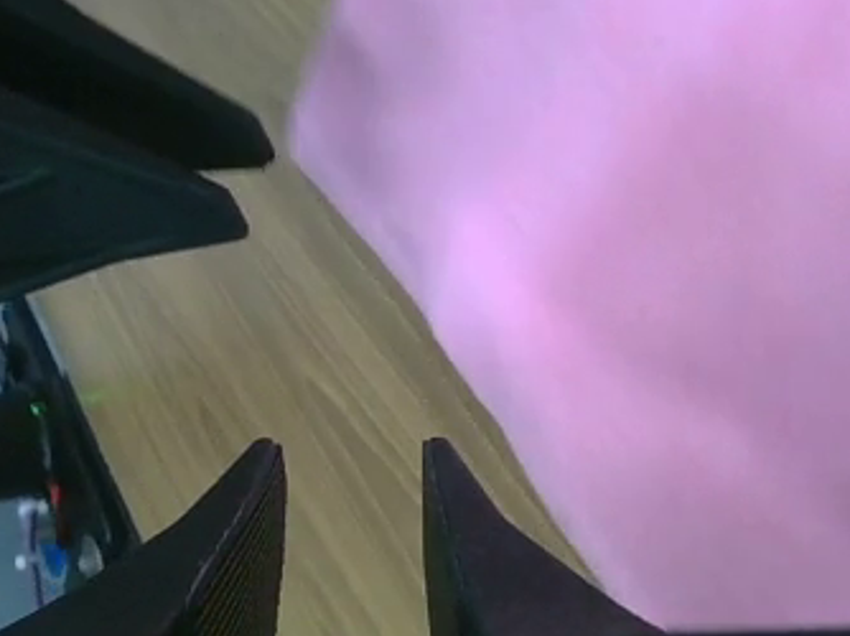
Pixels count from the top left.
**Should you shift left or right to be lined up with the pink cloth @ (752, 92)?**
Right.

**How far forward must the end effector still travel before its fingertips come level with the pink cloth?**
Around 7.2cm forward.

